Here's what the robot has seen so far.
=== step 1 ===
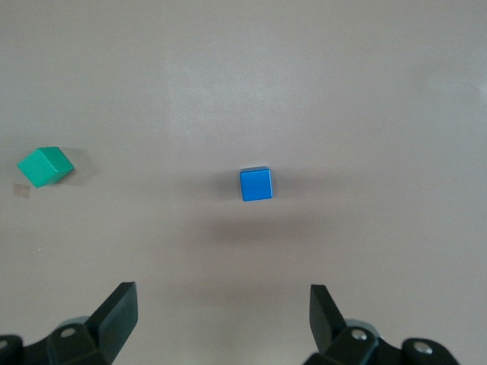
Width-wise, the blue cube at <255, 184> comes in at 5.1 cm.
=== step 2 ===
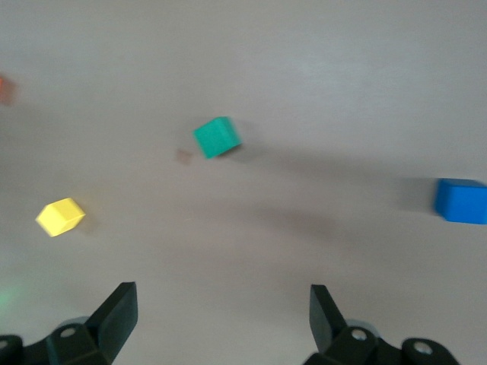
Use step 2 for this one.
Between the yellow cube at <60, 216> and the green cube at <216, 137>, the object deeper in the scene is the yellow cube.
